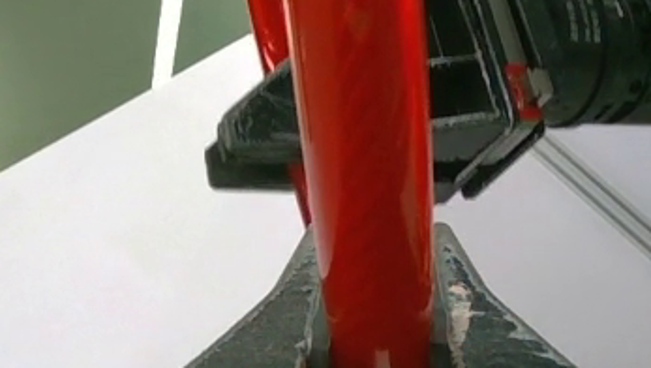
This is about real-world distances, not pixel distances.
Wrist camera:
Please estimate how far the point at (400, 246) lies from the point at (434, 98). Answer: distance from the point at (400, 246) to the point at (434, 98) is roughly 6.2 in
distance from camera to the point at (400, 246)? Answer: The camera is separated from the point at (400, 246) by 3.8 in.
Depth to the point at (434, 98), please. Answer: By my estimate, the point at (434, 98) is 9.7 in from the camera.
Note to self: check how much farther the point at (57, 288) is from the camera than the point at (650, 53). Answer: Depth-wise, the point at (57, 288) exceeds the point at (650, 53) by 24.0 in.
I'd like the distance from the camera to the point at (12, 361). Answer: The range from the camera to the point at (12, 361) is 32.9 in.
